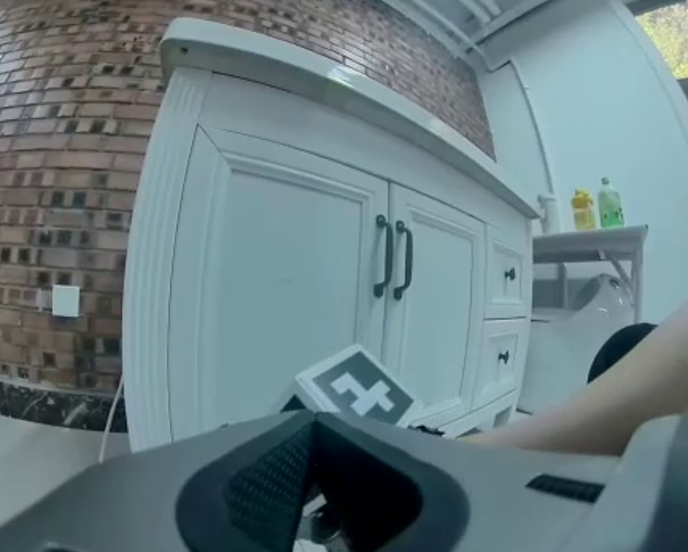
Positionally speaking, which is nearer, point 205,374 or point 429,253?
point 205,374

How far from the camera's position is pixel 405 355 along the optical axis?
0.410 m

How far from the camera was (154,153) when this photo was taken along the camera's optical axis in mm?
213

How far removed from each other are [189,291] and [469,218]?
0.566 meters

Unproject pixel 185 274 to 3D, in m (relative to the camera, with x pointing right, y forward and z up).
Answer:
(-0.178, 0.235, 0.004)

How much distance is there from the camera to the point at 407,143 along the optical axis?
430 mm

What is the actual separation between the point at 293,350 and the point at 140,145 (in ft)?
2.701

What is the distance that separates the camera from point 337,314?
0.343 metres

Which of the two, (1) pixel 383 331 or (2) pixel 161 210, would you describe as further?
(1) pixel 383 331

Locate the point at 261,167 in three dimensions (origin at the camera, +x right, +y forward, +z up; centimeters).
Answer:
(-10.4, 28.7, 14.3)

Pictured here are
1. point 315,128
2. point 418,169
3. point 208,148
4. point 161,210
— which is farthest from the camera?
point 418,169

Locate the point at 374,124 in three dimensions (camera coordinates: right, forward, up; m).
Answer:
(0.058, 0.389, 0.265)

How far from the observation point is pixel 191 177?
0.789ft

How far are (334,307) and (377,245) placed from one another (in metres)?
0.124

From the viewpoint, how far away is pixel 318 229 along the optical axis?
331 mm

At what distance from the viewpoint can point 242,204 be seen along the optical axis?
276mm

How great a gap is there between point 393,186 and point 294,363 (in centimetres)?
32.6

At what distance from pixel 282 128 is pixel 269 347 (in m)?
0.302

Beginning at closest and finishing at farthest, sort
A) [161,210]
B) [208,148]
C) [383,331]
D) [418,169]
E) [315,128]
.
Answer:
[161,210] → [208,148] → [315,128] → [383,331] → [418,169]

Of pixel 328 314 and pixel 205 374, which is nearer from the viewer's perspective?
pixel 205 374

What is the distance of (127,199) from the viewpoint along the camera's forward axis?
54.3 centimetres

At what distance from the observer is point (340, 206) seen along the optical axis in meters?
0.351

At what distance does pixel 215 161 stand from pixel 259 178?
0.060 m
